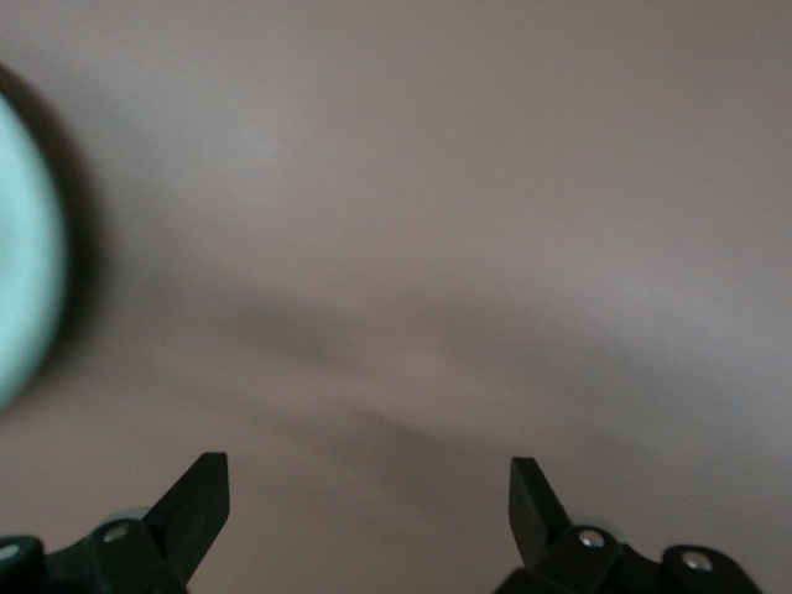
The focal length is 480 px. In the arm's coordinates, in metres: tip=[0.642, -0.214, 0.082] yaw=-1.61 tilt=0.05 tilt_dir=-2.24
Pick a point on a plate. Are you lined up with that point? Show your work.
Plate: pixel (22, 248)
Going straight down, the gripper lands at: (373, 402)
Gap right in the image ≈ -0.162 m
Gap up in the image ≈ 0.084 m
Image right, in the arm's axes = (cos(yaw), sin(yaw)) = (cos(-1.61), sin(-1.61)) = (-0.039, -0.999)
Image up, in the arm's axes = (-sin(yaw), cos(yaw)) = (0.999, -0.039)
Move = gap right · image right + gap up · image up = -0.162 · (-0.039, -0.999) + 0.084 · (0.999, -0.039) = (0.090, 0.159) m
Target = tip + move = (0.642, -0.214) + (0.090, 0.159) = (0.732, -0.055) m
Length of the move = √(0.090² + 0.159²) = 0.183 m
Lined up (within 0.02 m)? 0.183 ≥ 0.02, so no
